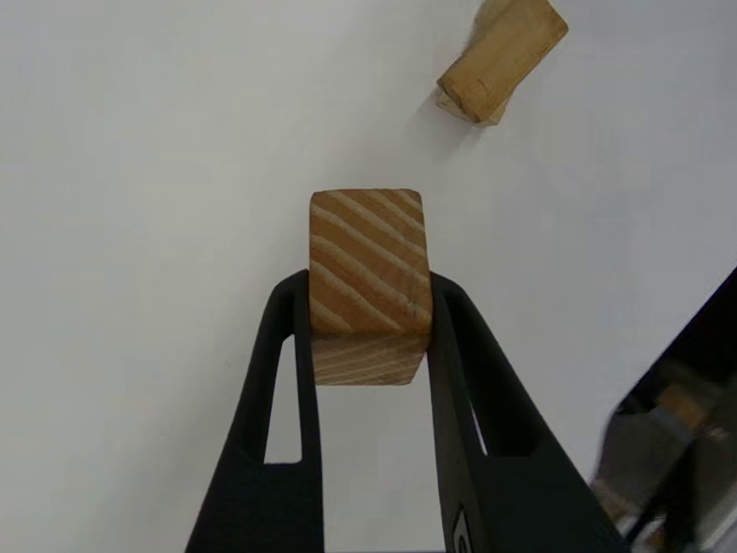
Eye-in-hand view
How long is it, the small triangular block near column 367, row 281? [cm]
Approximately 4.5 centimetres.
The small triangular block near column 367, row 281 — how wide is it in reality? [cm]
Approximately 2.4 centimetres.
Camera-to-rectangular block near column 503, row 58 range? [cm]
Approximately 27.3 centimetres.
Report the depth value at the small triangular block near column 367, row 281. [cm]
Approximately 11.0 centimetres.
